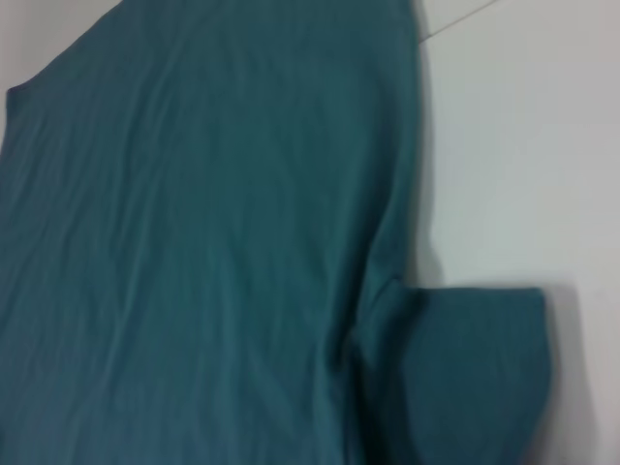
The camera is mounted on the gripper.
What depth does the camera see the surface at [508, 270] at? 25.8cm
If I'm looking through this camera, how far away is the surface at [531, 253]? 25.4cm
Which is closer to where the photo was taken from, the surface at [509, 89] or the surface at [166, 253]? the surface at [509, 89]
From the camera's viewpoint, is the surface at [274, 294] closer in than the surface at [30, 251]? yes
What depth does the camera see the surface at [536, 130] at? 27.5cm
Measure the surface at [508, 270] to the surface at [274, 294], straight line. 13.1cm
